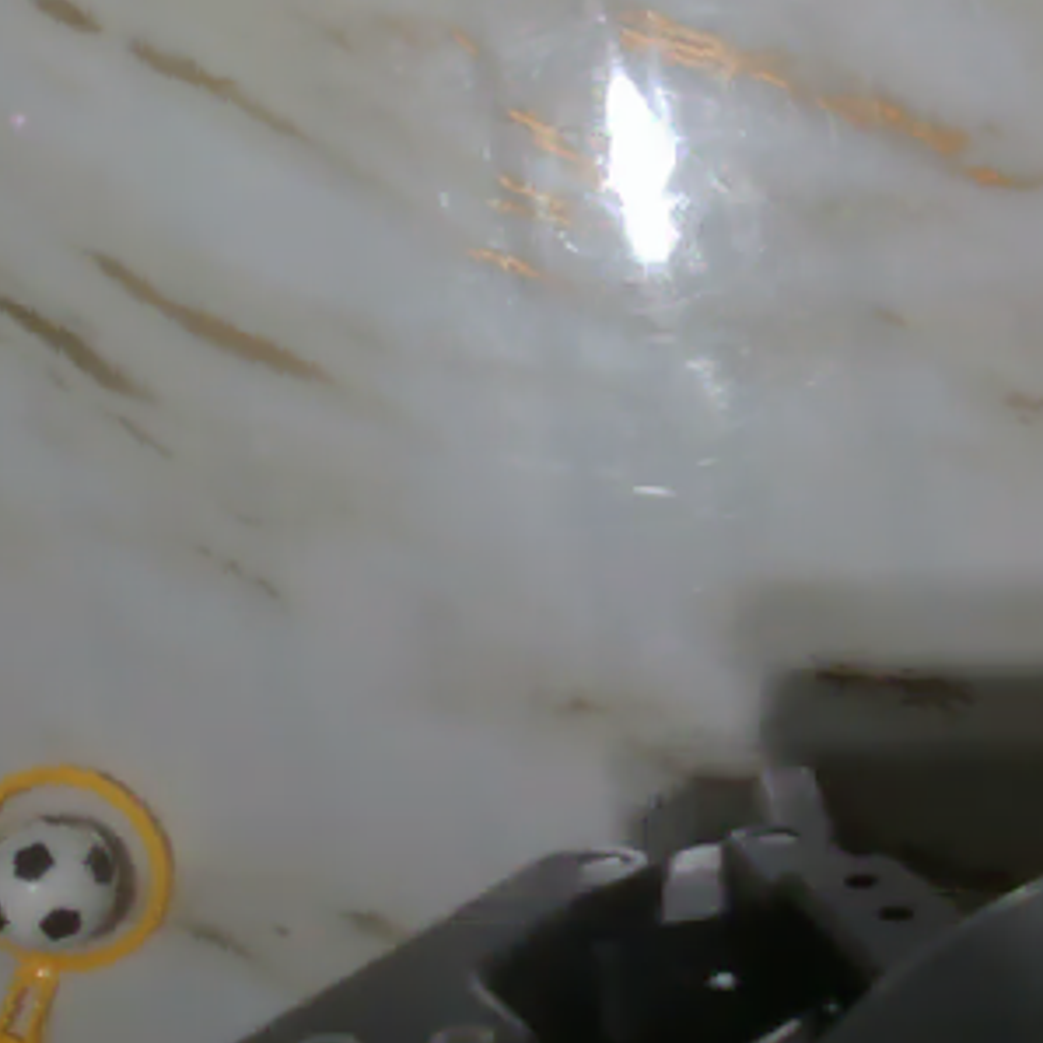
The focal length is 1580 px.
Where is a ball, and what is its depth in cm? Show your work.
Location: (54, 869)
Edge pixels: (50, 820), (50, 950)
Apparent size = 950 - 820 = 130 px
True size: about 3.8 cm
Distance from the camera = focal length * true size / apparent size = 1580 * 3.8 / 130 = 46.2 cm
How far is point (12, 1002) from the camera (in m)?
0.461
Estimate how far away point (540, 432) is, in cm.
45.6
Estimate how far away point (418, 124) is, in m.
0.456
